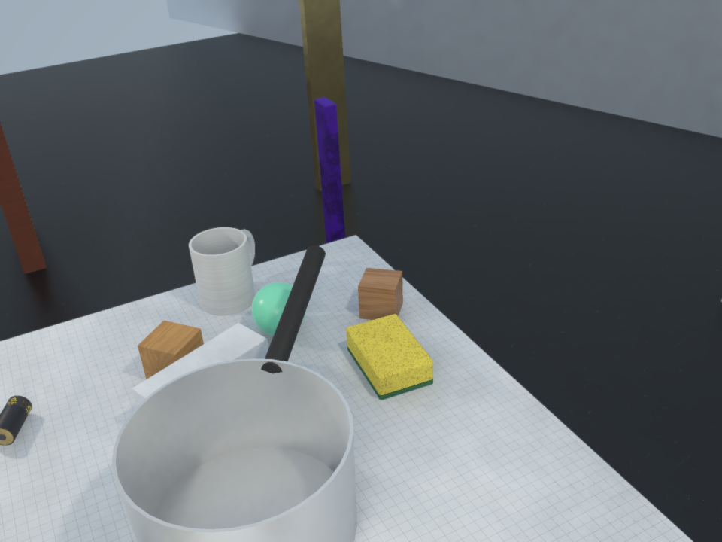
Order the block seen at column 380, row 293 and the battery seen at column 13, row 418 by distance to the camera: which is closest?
The battery.
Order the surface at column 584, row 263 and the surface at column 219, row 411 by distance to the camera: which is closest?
The surface at column 219, row 411.
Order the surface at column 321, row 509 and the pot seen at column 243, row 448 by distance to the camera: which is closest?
The surface at column 321, row 509.
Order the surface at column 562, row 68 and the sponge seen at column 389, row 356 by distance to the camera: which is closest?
The sponge seen at column 389, row 356.
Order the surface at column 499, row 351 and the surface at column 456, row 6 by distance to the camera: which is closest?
The surface at column 499, row 351.
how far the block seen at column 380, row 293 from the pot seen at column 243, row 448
Roughly 0.265 m.
